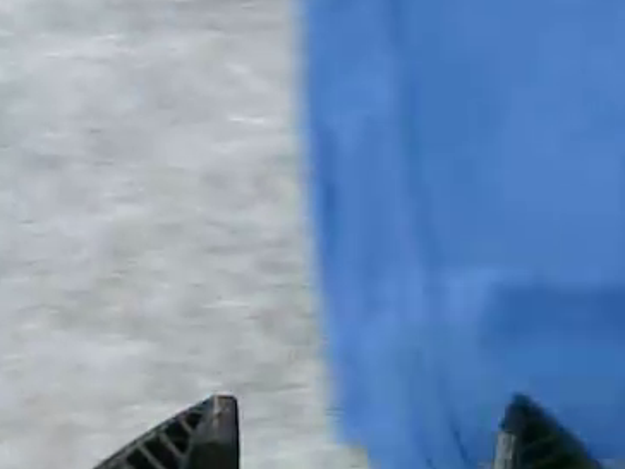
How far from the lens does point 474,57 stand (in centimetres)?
17.7

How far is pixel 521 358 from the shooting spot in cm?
16.7

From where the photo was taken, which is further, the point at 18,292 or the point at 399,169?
the point at 18,292

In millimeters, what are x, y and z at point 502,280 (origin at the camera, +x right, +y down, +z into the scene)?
(40, 10, 169)

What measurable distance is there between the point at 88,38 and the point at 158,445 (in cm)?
13.1

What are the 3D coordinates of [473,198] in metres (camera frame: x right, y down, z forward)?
(0.035, -0.008, 0.173)

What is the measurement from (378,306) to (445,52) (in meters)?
0.06

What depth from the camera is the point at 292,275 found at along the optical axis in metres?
0.18

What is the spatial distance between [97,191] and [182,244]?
2.9 centimetres

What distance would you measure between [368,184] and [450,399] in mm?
51

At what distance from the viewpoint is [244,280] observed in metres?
0.19

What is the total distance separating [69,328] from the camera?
19.9 centimetres

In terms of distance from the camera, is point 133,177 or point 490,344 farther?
point 133,177

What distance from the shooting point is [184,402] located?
0.19m

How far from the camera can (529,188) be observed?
170 mm

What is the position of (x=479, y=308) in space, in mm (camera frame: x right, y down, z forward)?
(36, 16, 170)

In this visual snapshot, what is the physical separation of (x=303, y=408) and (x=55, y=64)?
4.47 inches

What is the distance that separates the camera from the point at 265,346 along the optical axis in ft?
0.60

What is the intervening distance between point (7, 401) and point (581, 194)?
5.93 inches

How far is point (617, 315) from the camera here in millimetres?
163
